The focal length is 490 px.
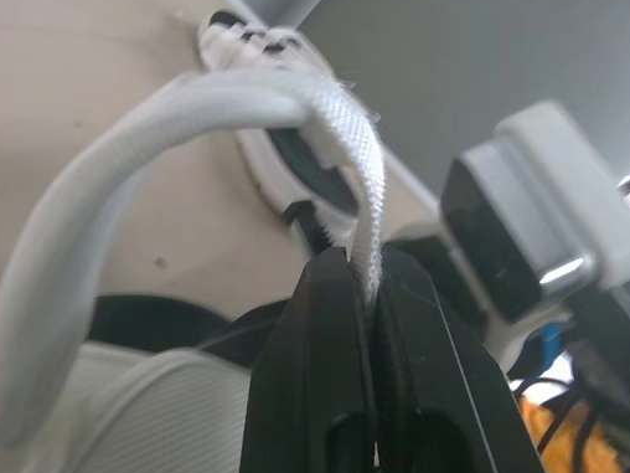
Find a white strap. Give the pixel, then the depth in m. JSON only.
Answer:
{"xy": [161, 130], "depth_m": 0.062}

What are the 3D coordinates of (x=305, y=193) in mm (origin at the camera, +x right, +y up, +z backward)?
(-6, 29, -329)

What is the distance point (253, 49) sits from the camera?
1.259 feet

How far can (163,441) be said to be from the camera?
0.290ft

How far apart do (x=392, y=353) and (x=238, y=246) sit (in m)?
0.22

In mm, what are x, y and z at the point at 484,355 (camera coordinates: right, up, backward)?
(23, -16, -66)

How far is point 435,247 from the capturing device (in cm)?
15.1

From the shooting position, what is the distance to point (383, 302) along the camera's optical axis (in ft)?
0.24

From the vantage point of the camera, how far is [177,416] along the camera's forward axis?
3.64 inches

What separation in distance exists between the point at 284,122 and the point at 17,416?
6.1 centimetres

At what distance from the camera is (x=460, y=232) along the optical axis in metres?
0.14

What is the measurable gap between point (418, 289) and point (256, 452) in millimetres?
33

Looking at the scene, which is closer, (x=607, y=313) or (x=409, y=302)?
(x=409, y=302)

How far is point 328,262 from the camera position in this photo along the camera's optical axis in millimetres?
81

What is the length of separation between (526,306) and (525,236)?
1.9 cm

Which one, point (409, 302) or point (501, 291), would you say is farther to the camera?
point (501, 291)

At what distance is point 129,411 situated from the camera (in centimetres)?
8.8

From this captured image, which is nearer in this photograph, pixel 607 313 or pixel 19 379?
pixel 19 379
